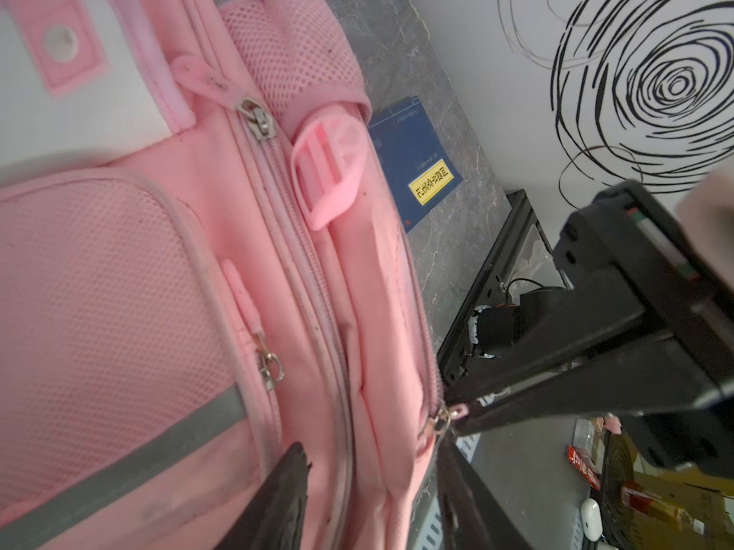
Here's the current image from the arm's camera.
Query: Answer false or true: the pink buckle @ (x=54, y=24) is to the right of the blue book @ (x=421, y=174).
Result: False.
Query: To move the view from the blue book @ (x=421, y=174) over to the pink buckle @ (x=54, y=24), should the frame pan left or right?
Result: Left.
